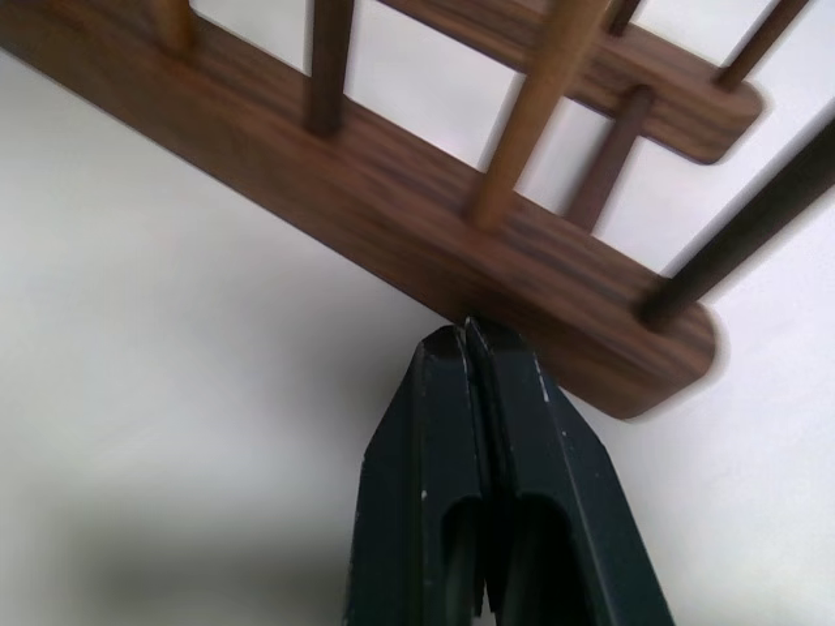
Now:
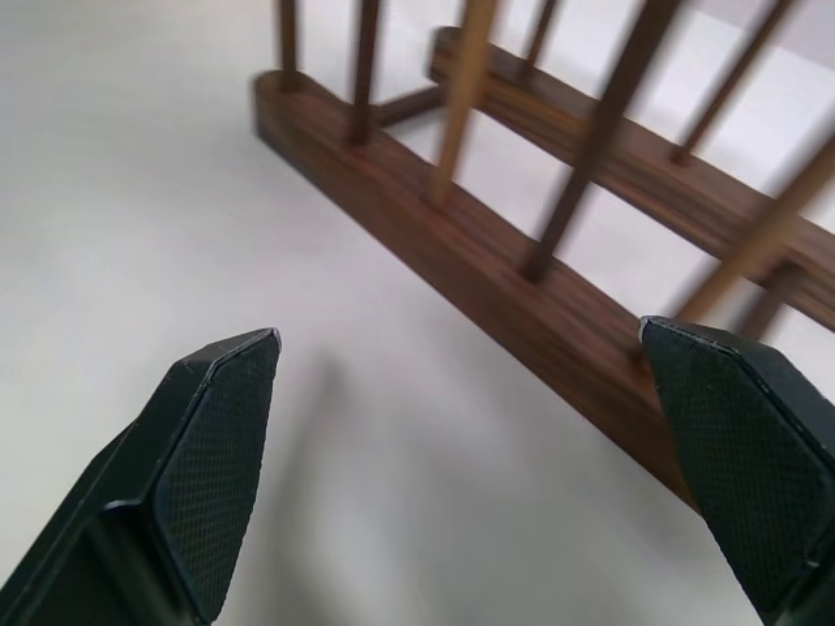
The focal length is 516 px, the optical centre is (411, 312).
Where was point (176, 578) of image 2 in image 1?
on the gripper
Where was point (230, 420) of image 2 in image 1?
on the gripper
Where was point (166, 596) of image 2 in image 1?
on the gripper
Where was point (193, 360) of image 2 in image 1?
on the gripper
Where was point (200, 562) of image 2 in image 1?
on the gripper
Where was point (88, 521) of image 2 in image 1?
on the gripper
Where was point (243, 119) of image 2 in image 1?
out of view
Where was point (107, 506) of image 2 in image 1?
on the gripper
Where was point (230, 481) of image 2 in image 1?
on the gripper
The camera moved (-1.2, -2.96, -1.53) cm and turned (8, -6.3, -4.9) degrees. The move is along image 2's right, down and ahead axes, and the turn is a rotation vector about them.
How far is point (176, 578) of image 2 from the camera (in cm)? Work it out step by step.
In image 1: it moves with the camera, so can't triangulate
Depth ≈ 6.1 cm
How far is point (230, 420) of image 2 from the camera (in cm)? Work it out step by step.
In image 1: it moves with the camera, so can't triangulate
Depth ≈ 7.6 cm
